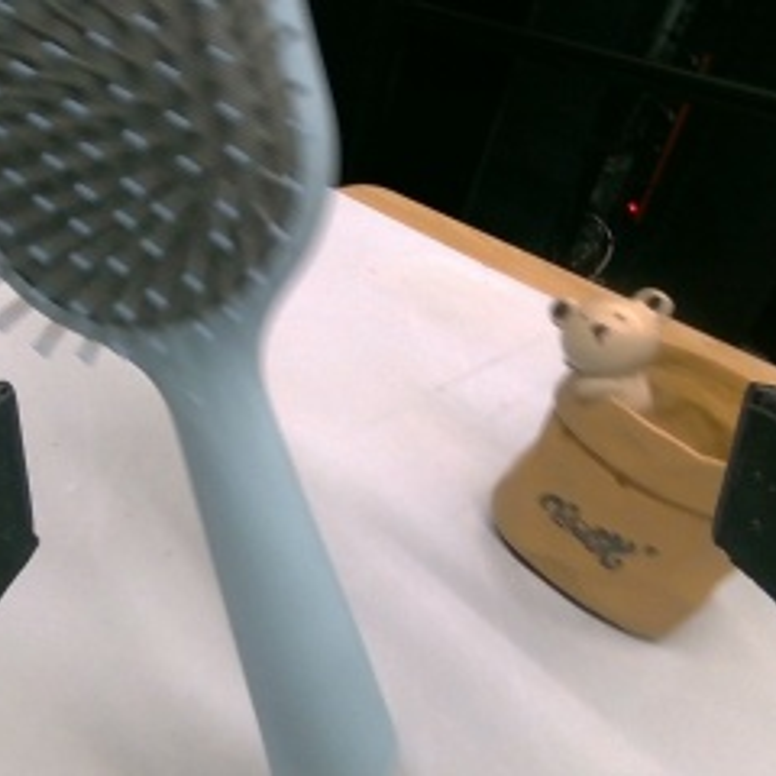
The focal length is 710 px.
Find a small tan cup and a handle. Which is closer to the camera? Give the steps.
Small tan cup: pixel (606, 496), depth ~ 22.0 cm
Handle: pixel (302, 651), depth ~ 14.7 cm
Comparison: 14.7 < 22.0
Closer to the camera: handle
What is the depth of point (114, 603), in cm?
22.1
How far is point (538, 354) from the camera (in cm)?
39.3
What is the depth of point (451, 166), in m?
1.42
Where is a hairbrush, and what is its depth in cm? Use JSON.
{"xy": [121, 121], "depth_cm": 12.2}
